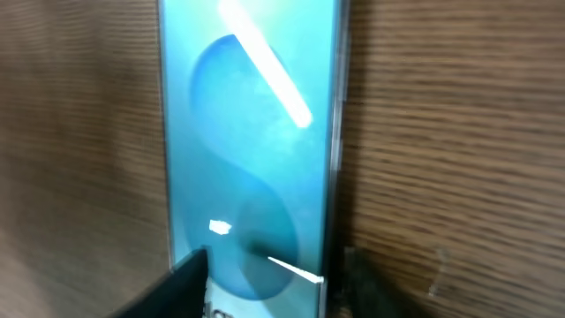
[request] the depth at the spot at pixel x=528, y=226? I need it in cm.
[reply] Approximately 7.4 centimetres.
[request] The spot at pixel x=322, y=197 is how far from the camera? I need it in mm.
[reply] Roughly 85 millimetres.
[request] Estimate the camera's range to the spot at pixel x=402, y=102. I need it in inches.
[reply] About 3.2 inches from the camera.
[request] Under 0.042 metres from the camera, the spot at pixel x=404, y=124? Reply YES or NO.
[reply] NO
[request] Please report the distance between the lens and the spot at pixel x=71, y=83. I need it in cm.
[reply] Estimated at 14.1 centimetres.
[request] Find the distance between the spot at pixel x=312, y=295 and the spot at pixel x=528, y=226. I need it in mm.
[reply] 64 millimetres
